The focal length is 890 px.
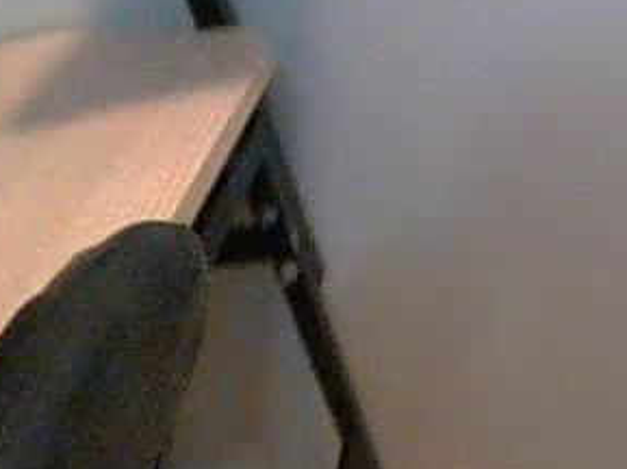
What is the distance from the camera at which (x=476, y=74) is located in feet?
1.901

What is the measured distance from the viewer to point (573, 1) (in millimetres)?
535

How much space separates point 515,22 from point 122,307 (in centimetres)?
51.2

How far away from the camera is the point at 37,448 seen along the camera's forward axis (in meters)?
0.065

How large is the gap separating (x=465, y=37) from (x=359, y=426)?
34.9 cm

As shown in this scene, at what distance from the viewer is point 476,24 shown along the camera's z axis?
1.831ft

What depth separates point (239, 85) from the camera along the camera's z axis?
51.0cm

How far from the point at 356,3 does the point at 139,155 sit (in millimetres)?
185

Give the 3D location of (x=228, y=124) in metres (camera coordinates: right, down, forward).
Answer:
(-0.045, -0.060, 0.486)

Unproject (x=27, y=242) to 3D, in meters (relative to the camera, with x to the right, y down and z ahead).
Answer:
(-0.136, 0.003, 0.437)

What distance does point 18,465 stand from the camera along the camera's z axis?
6.3 cm

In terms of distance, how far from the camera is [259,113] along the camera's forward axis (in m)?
0.564

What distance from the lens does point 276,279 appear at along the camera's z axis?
2.374 feet

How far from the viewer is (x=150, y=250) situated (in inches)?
3.70

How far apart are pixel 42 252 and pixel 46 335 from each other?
364 millimetres

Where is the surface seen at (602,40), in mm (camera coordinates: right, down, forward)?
(183, -124, 546)
